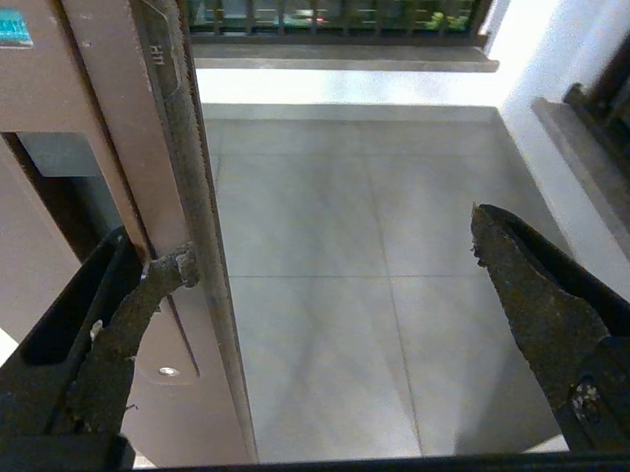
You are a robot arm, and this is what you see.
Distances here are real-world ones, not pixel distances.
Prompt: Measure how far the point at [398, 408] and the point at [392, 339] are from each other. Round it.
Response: Roughly 0.16 m.

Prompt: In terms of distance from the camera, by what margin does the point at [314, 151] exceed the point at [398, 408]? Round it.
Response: The point at [314, 151] is farther by 0.41 m.

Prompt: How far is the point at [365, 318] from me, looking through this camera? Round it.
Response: 1.06 m.

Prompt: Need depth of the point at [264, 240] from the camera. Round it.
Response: Close to 1.17 m.

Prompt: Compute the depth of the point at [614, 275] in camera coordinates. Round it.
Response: Its depth is about 1.00 m.

